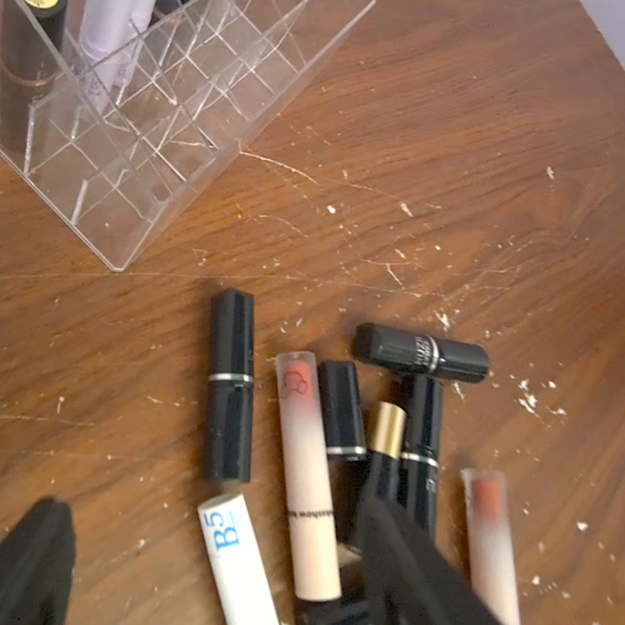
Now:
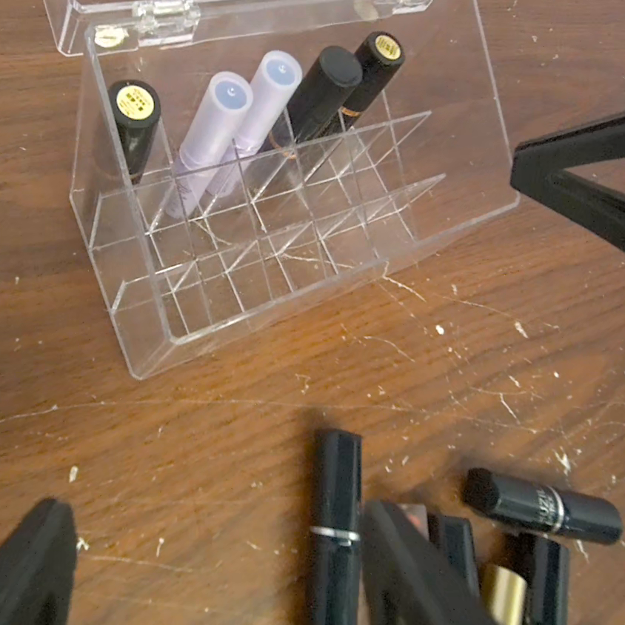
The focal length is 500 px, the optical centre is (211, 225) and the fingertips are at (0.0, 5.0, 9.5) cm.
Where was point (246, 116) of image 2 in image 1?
out of view
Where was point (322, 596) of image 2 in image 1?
[219, 434]
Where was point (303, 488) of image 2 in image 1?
[202, 347]
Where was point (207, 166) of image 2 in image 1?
[114, 51]
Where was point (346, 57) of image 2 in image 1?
out of view
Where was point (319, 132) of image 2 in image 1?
out of view
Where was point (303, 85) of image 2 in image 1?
out of view
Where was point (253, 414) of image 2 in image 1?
[151, 284]
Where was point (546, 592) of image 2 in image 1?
[424, 420]
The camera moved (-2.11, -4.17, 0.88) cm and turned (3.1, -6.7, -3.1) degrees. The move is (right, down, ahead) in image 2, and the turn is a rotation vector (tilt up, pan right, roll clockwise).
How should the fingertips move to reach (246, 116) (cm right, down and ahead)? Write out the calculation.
Match in image 1: out of view, so can't triangulate
Depth by eye ≈ 20.7 cm
Right of the camera ≈ 1.5 cm
Down from the camera ≈ -4.2 cm
From the fingertips = (right, down, depth) - fingertips = (1.5, -4.2, 20.7) - (0.0, 5.0, 9.5) = (1.5, -9.2, 11.2) cm
Between the fingers? no
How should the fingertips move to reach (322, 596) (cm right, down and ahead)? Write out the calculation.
Match in image 1: (219, 434)
Lens distortion: small
Without the rotation = (219, 434) rotated by (-3.1, 6.7, 3.1) degrees = (266, 470)
Disparity in y = 470 - 596 = -126 px
Pixels from centre = 470 - 225 = 245 px
Depth = (focal length × move down - pixels from centre × move ahead) / disparity = (500 × (-4.17) - 245 × 0.88) / (-126) = (-2085 - 215.6) / (-126) = -2300.6 / (-126) = 18.3 cm
Right of the camera ≈ 4.0 cm
Down from the camera ≈ 12.6 cm
From the fingertips = (right, down, depth) - fingertips = (4.0, 12.6, 18.3) - (0.0, 5.0, 9.5) = (4.0, 7.6, 8.8) cm
Between the fingers? no
